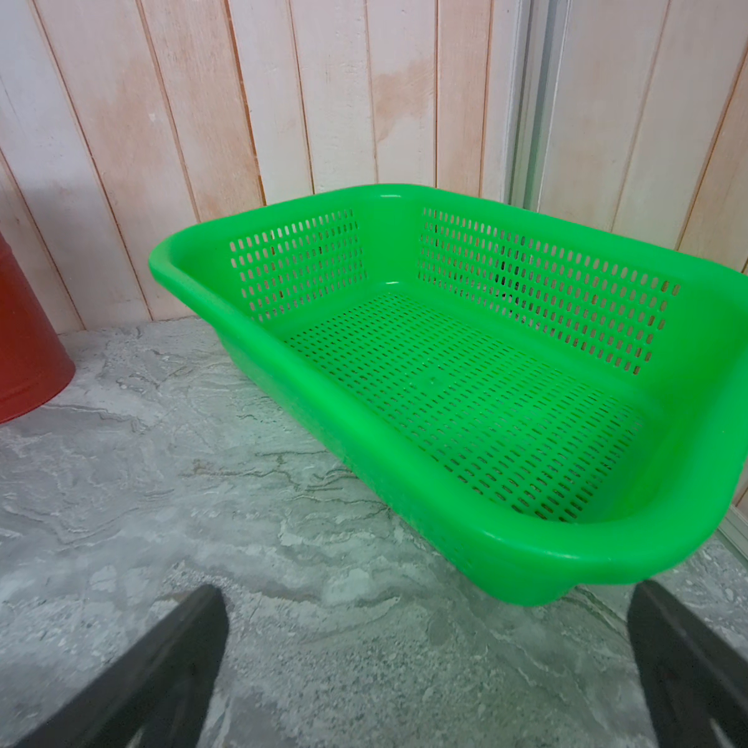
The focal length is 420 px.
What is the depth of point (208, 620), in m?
0.088
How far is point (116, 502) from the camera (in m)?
0.253
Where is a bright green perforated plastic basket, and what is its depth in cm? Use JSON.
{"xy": [502, 538], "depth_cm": 12.4}
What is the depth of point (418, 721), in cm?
16.9
